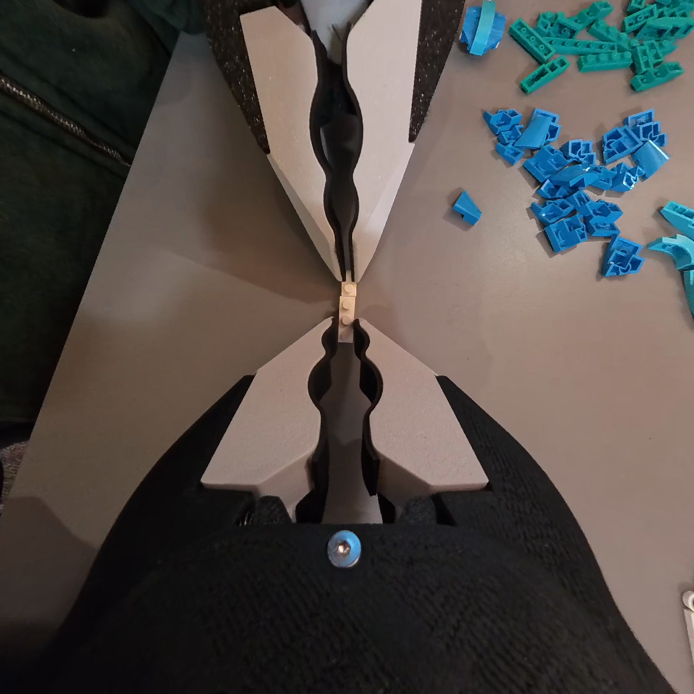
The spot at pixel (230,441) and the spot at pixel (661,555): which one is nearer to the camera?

spot at pixel (230,441)

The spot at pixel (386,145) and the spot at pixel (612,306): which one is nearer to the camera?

spot at pixel (386,145)

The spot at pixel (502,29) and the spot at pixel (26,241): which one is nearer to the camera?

spot at pixel (26,241)

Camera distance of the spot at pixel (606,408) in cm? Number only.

15.5

